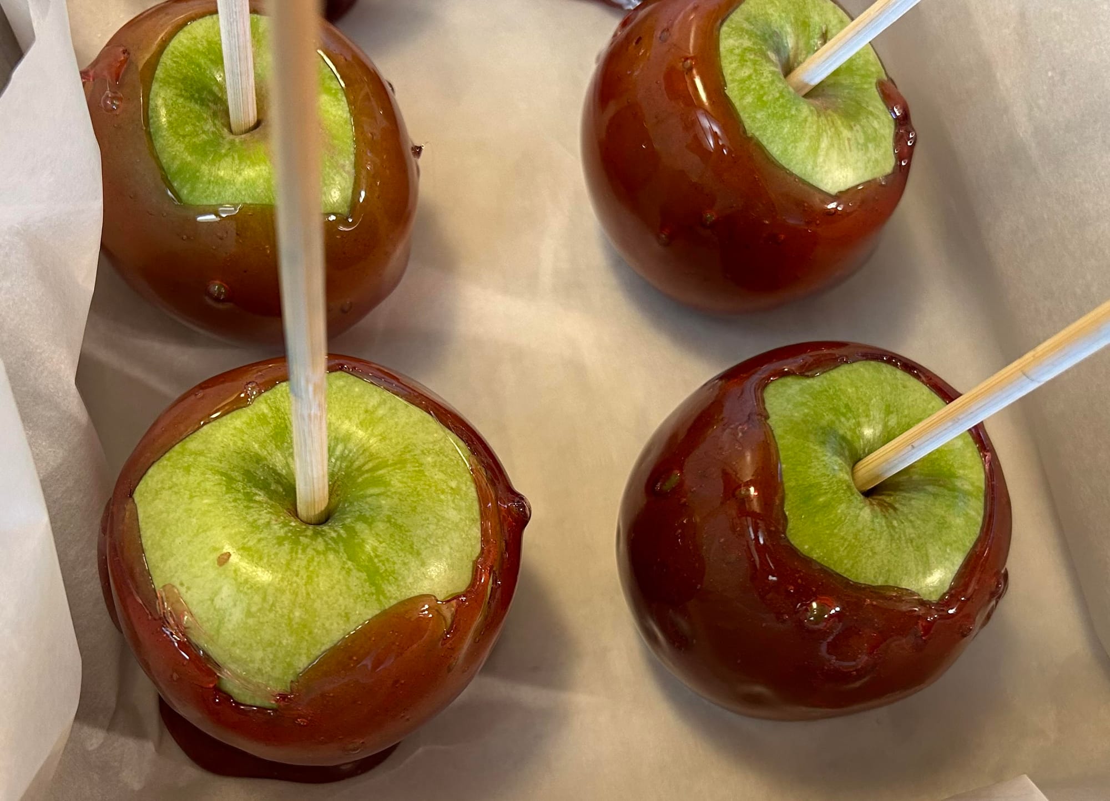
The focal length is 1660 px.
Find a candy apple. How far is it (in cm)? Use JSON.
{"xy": [303, 589], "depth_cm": 30.9}
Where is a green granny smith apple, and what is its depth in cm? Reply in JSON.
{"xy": [294, 561], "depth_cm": 31.0}
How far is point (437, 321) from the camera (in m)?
0.429
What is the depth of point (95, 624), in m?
0.361
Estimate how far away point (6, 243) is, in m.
0.338
